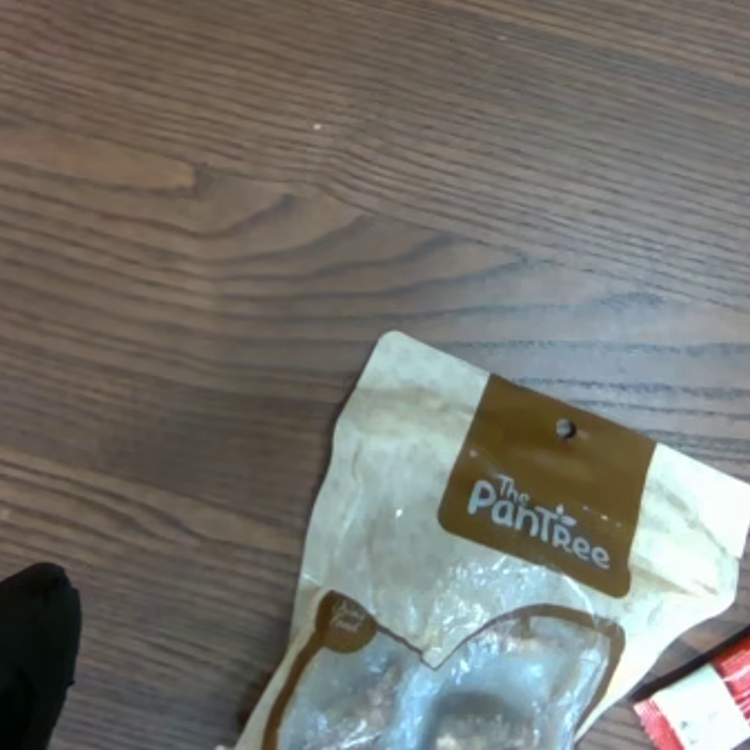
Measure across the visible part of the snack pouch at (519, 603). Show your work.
True span: about 13.5 cm
Edges: (308, 538), (665, 649)
Apparent span = sqrt((665 - 308)^2 + (649 - 538)^2) = 374 px
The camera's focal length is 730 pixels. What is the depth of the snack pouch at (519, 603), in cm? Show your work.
Distance = focal length * true span / apparent span = 730 * 13.5 / 374 = 26.4 cm
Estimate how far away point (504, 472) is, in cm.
25.4
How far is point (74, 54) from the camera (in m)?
0.28
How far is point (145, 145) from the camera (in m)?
0.28
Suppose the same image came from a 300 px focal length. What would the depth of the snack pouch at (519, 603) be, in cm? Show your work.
Distance = focal length * true span / apparent span = 300 * 13.5 / 374 = 10.8 cm
